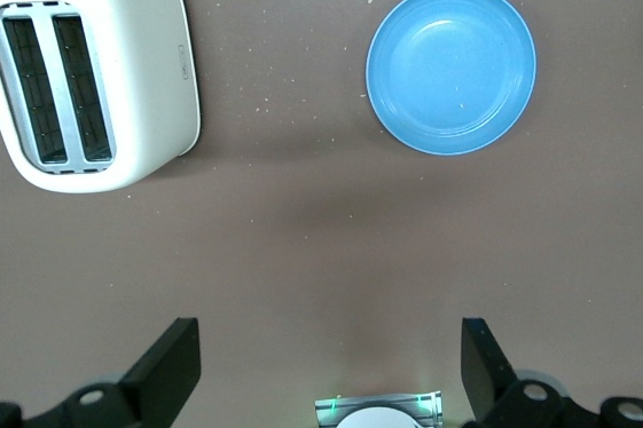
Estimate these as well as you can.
1. how far do my fingers have to go to hit the blue plate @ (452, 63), each way
A) right 12 cm, down 14 cm, forward 38 cm
B) right 12 cm, up 14 cm, forward 38 cm
C) left 12 cm, up 14 cm, forward 38 cm
D) left 12 cm, down 14 cm, forward 38 cm
B) right 12 cm, up 14 cm, forward 38 cm
2. Relative to my gripper, is the toaster on the left or the right?
A) left
B) right
A) left
3. Going 40 cm along the direction the fingers point: short of the toaster still?
A) Yes
B) No
B) No
